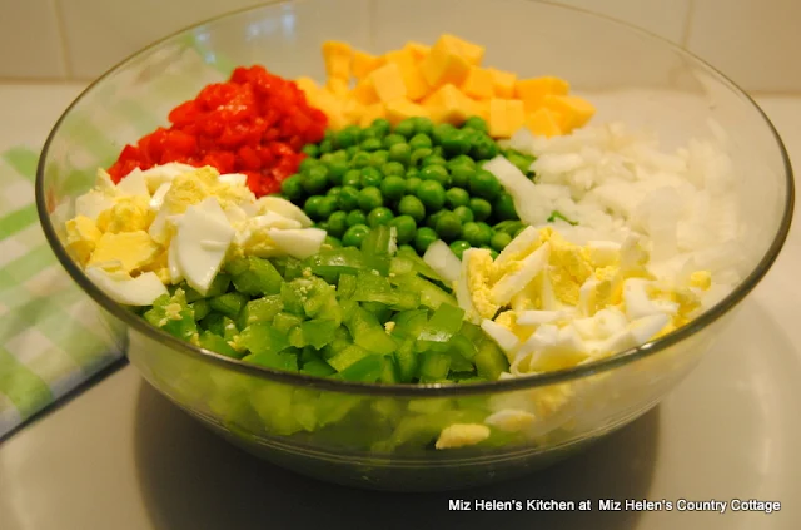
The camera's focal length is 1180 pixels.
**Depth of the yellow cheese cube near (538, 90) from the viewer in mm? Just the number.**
422

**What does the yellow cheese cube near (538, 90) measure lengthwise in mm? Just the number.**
20

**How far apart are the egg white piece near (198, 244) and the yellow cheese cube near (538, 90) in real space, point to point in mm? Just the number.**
156

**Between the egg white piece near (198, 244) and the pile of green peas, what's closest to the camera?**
egg white piece

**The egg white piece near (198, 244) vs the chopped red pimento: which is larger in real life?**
chopped red pimento

